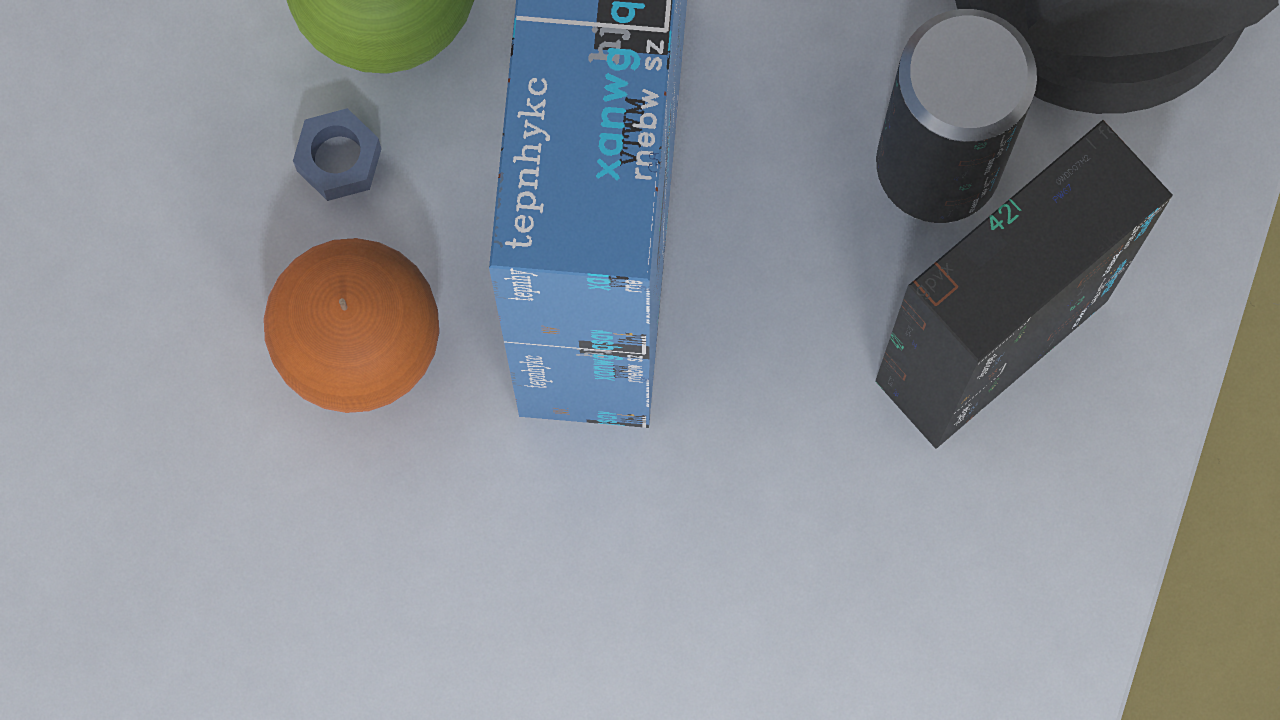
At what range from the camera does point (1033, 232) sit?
118.3 centimetres

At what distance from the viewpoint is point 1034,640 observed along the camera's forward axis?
1328mm

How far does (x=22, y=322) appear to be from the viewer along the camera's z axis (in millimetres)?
1356

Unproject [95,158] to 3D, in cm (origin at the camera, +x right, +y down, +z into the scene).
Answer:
(-23.1, -8.5, 137.1)

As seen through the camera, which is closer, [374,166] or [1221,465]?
[374,166]

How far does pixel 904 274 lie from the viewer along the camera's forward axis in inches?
53.53

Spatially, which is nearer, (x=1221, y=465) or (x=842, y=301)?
(x=842, y=301)

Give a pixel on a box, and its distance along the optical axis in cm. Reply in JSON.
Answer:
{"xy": [1019, 283], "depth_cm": 117.9}

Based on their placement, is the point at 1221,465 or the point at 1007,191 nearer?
the point at 1007,191

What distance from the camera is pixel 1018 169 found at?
1.37 metres

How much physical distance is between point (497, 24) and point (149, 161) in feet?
0.52

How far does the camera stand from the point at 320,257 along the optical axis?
1.30m

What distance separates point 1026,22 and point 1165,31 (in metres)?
0.07

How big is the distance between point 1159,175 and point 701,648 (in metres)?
0.28

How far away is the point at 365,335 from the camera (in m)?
1.29

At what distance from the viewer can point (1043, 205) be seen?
3.887 feet

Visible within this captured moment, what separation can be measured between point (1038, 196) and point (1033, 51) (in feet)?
0.57

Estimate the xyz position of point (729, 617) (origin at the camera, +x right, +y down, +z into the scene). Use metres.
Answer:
(0.037, 0.106, 1.330)

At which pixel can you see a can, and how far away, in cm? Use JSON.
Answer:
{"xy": [954, 114], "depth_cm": 123.5}
